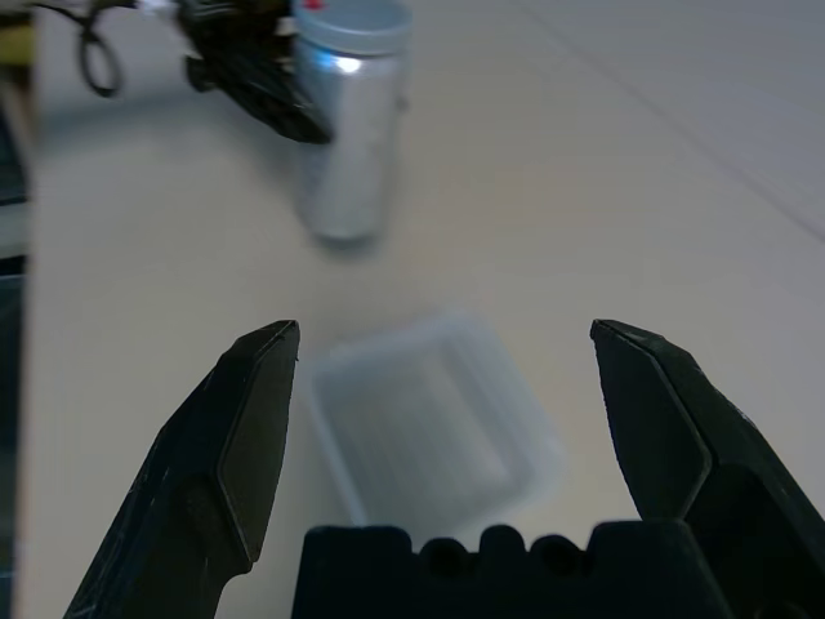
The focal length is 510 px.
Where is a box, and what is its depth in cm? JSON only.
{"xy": [432, 419], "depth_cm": 28.8}
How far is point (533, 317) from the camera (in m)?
0.35
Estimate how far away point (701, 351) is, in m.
0.34
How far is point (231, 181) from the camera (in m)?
0.42
